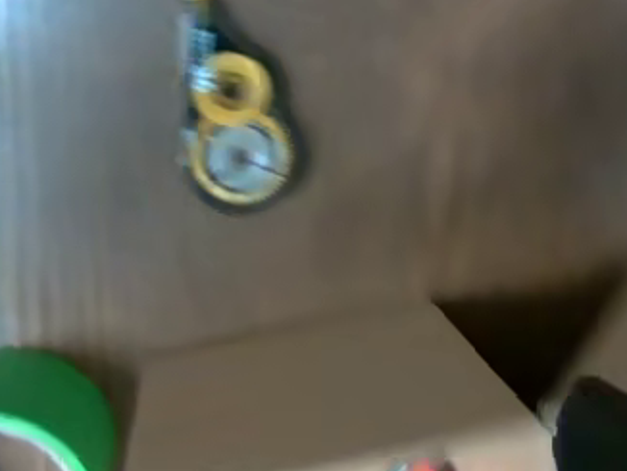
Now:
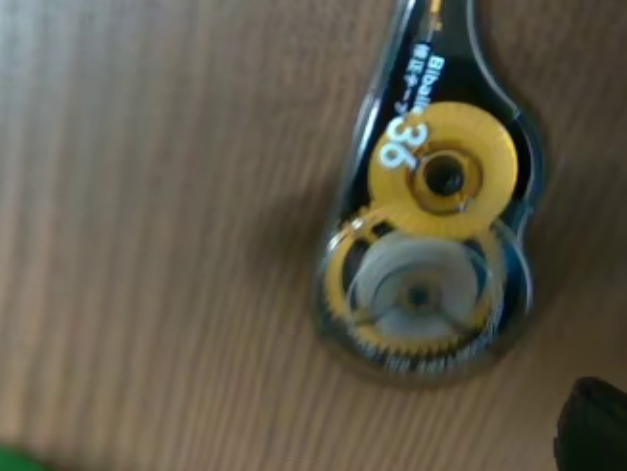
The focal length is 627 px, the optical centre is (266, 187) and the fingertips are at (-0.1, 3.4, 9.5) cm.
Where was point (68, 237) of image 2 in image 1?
[47, 185]
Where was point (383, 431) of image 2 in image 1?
[254, 253]
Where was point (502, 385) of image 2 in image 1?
[309, 198]
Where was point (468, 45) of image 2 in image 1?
[226, 25]
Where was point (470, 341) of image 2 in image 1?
[277, 175]
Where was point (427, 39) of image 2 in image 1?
[205, 26]
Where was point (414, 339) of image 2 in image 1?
[248, 184]
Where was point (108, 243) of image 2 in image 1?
[70, 183]
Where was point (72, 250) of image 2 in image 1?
[50, 194]
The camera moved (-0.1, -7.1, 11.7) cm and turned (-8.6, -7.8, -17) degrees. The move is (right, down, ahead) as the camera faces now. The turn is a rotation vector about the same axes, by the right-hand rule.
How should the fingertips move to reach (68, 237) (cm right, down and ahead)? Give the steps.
Same point in image 1: (47, 185)
Lens distortion: small
Without the rotation = (47, 185) rotated by (8.6, 7.8, 17) degrees = (158, 42)
Shift in y = 42 - 237 = -195 px
Pixels from centre = 42 - 187 = -145 px
Depth = (focal length × move down - pixels from centre × move ahead) / shift = (627 × (-7.1) - (-145) × 11.7) / (-195) = (-4451.7 - (-1696.5)) / (-195) = -2755.2 / (-195) = 14.1 cm
Right of the camera = (x - centre x) × depth / focal length = (68 - 266) × 14.1 / 627 = -4.5 cm
Down from the camera = (y - centre y) × depth / focal length = (237 - 187) × 14.1 / 627 = 1.1 cm
From the fingertips = (right, down, depth) - fingertips = (-4.5, 1.1, 14.1) - (-0.1, 3.4, 9.5) = (-4.4, -2.3, 4.6) cm
Would the fingertips close on that exact spot? no
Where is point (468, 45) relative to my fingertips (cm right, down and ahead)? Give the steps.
Same point in image 1: (226, 25)
Lens distortion: small
Without the rotation = (226, 25) rotated by (8.6, 7.8, 17) degrees = (377, -72)
Shift in y = -72 - 45 = -117 px
Pixels from centre = -72 - 187 = -259 px
Depth = (focal length × move down - pixels from centre × move ahead) / shift = (627 × (-7.1) - (-259) × 11.7) / (-117) = (-4451.7 - (-3030.3)) / (-117) = -1421.4 / (-117) = 12.1 cm
Right of the camera = (x - centre x) × depth / focal length = (468 - 266) × 12.1 / 627 = 3.9 cm
Down from the camera = (y - centre y) × depth / focal length = (45 - 187) × 12.1 / 627 = -2.7 cm
From the fingertips = (right, down, depth) - fingertips = (3.9, -2.7, 12.1) - (-0.1, 3.4, 9.5) = (4.0, -6.1, 2.6) cm
Would the fingertips close on that exact spot? no
